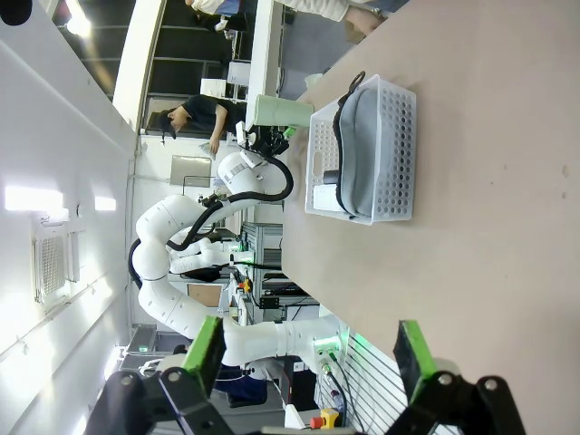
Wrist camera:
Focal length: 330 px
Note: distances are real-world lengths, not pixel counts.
measured distance the point at (74, 248) to the point at (126, 396): 3572 millimetres
sensor-to-point at (293, 178) distance: 1028 millimetres
the cup at (276, 111) camera depth: 845 millimetres
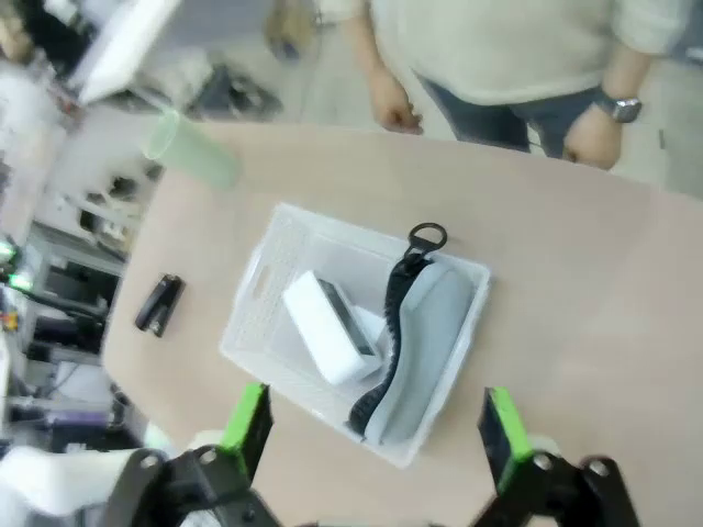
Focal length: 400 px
measured distance the pouch at (428, 329) to the point at (155, 338): 557 millimetres
sensor-to-cup at (192, 152) distance: 575 millimetres
the basket at (252, 321) camera depth: 523 millimetres
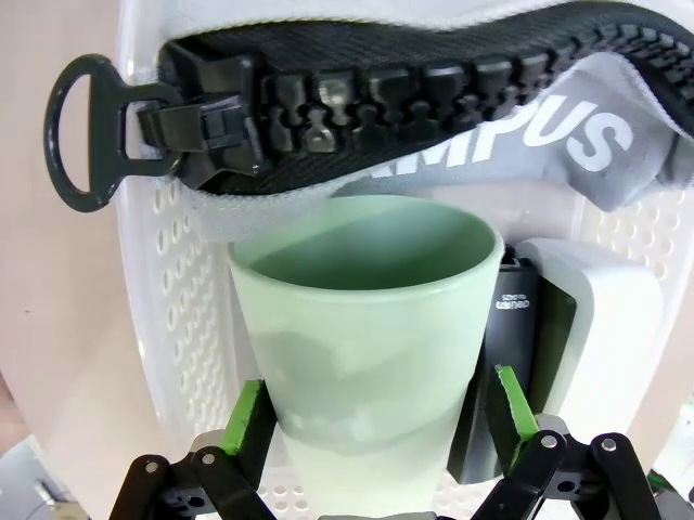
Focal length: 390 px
measured distance the cup at (370, 326) to the black stapler at (521, 326): 104 millimetres
sensor-to-black stapler at (521, 326) distance: 161 millimetres
the cup at (370, 326) camera depth: 87 millimetres
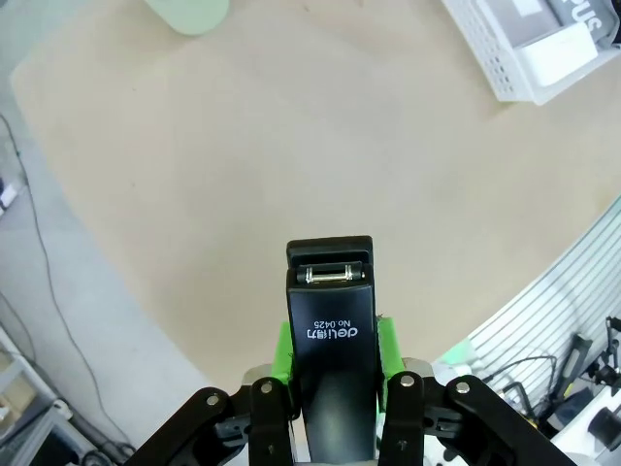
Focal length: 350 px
measured distance the basket at (491, 52) to the table at (242, 146): 282 millimetres
sensor-to-point at (120, 62) distance: 296 millimetres
the basket at (491, 52) camera depth: 304 millimetres
